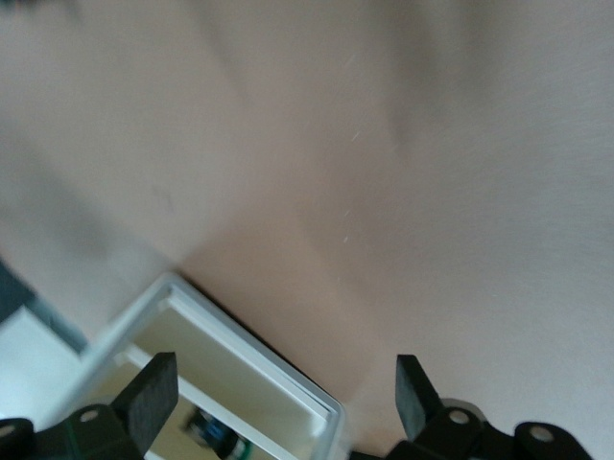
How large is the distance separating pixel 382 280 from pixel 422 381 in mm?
168

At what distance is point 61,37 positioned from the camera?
258 mm

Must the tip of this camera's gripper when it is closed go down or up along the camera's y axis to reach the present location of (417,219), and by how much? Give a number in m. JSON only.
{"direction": "up", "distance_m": 0.071}

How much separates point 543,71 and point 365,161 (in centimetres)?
9.9

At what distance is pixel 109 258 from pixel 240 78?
34.0cm

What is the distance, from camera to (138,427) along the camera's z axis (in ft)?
0.39

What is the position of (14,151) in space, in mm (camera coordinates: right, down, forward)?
(-307, -86, 384)

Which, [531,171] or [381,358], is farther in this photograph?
[381,358]

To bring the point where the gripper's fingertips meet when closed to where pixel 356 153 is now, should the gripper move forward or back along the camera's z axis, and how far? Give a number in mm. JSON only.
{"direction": "forward", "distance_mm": 61}

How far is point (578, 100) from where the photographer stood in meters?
0.16

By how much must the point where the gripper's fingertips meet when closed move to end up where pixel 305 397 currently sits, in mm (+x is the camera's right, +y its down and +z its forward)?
(5, 139, 293)

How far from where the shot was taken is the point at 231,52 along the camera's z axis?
21.4 cm

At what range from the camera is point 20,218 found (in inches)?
19.18

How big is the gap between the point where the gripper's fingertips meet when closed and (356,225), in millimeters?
129

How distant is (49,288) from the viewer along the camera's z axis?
0.63 m

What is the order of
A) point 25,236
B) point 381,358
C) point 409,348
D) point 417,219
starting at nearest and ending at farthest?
point 417,219
point 409,348
point 381,358
point 25,236

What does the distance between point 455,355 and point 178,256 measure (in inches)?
11.25

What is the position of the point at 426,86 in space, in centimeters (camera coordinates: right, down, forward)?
(5.8, -7.4, 18.4)

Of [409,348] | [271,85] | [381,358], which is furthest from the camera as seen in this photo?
[381,358]

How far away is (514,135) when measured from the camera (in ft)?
0.60

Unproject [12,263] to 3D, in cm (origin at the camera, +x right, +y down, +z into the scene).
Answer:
(-50.1, 4.9, 62.2)

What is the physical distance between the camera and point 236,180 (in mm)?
283

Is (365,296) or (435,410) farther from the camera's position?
(365,296)

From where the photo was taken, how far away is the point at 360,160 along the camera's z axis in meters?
0.23

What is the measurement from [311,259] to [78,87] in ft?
0.74

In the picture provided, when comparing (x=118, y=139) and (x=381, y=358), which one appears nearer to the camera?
(x=118, y=139)

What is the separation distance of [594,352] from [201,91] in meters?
0.32
